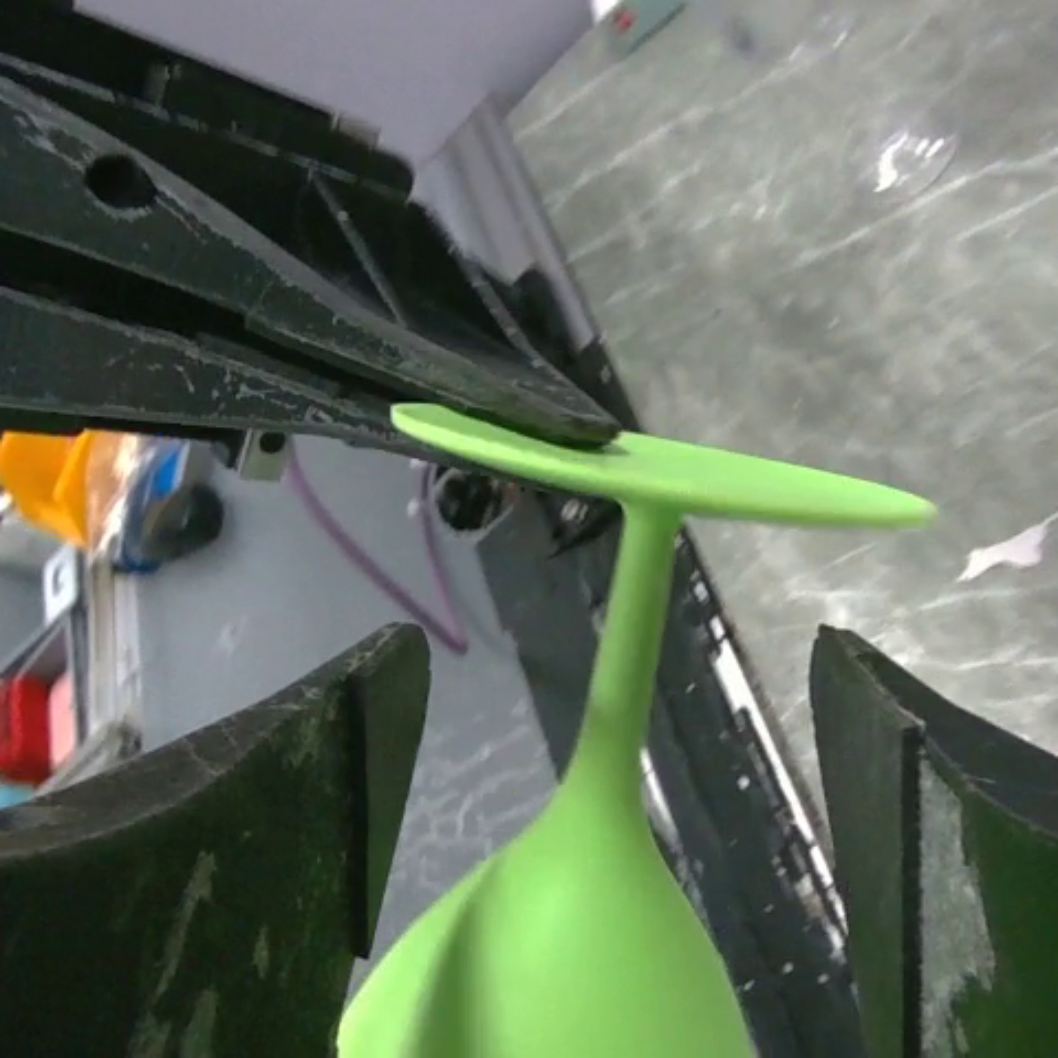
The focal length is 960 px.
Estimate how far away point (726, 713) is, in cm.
44.3
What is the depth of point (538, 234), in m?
0.634
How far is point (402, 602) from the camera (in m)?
0.605
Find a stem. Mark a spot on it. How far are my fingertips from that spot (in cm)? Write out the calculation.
Where the fingertips would meet: pixel (619, 645), depth ≈ 14.9 cm
Stem: pixel (602, 770), depth ≈ 13.5 cm
Ahead = object depth - fingertip depth = 13.5 - 14.9 = -1.4 cm
Right of the fingertips ≈ -0.2 cm
Down from the fingertips ≈ 1.6 cm
Distance = √(ahead² + right² + down²) = √((-1.4)² + (-0.2)² + 1.6²) = 2.1 cm
